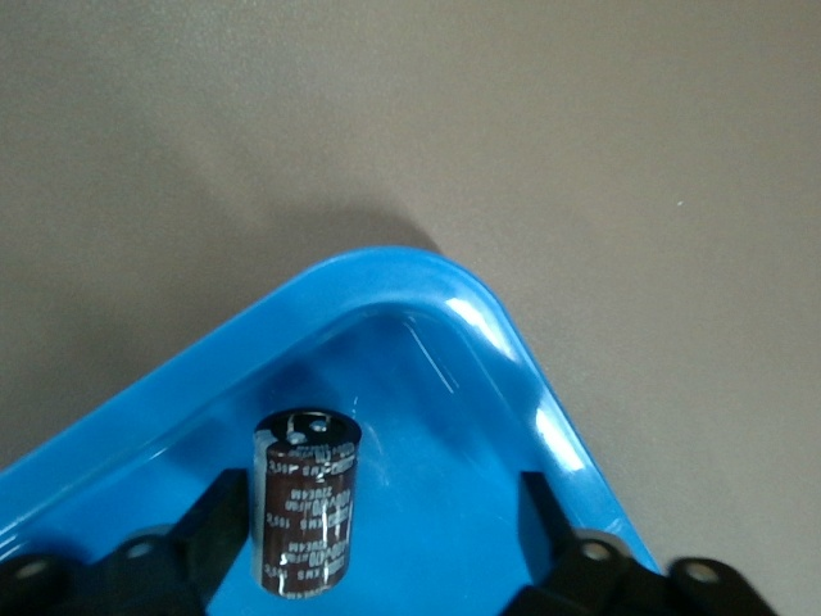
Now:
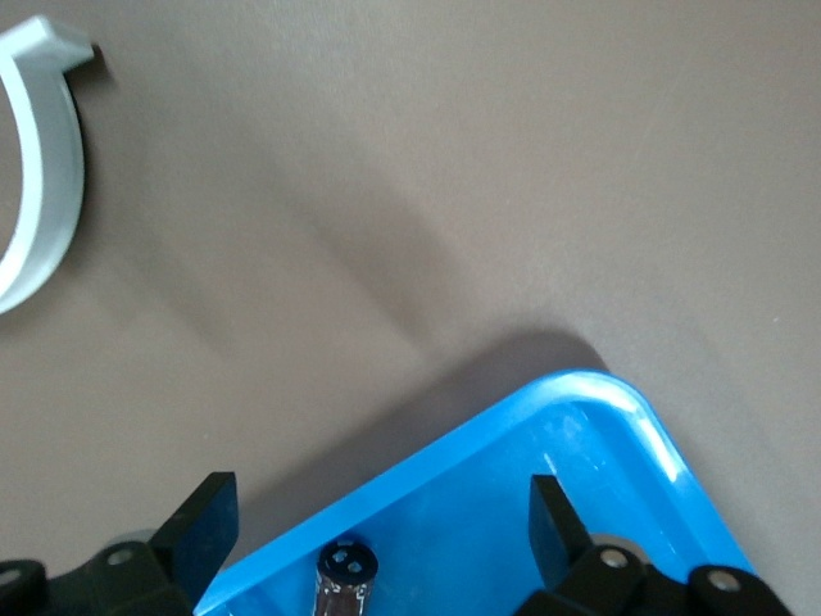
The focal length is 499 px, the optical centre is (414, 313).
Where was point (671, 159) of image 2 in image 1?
out of view
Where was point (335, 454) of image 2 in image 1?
[15, 414]
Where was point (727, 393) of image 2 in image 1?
[622, 309]
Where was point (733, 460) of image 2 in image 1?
[628, 405]
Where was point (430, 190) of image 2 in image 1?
out of view
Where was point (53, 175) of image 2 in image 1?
out of view
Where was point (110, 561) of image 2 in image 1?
on the gripper
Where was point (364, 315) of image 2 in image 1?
[44, 165]
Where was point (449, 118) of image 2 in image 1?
out of view
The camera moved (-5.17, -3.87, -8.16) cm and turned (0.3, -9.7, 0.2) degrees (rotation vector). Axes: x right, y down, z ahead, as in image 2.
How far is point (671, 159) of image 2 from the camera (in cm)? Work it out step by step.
In image 1: out of view, so can't triangulate
Depth by eye ≈ 20.8 cm
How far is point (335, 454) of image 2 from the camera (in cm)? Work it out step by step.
In image 1: (15, 414)
Lens distortion: small
With the camera's turn undone = (15, 414) rotated by (-0.3, 9.7, -0.2) degrees = (138, 407)
Shift in x = 138 - 335 = -197 px
Pixels from centre = 138 - 414 = -276 px
Depth = (focal length × move right - pixels from centre × move ahead) / shift = (499 × (-5.17) - (-276) × (-8.16)) / (-197) = (-2579.83 - 2252.16) / (-197) = -4831.99 / (-197) = 24.5 cm
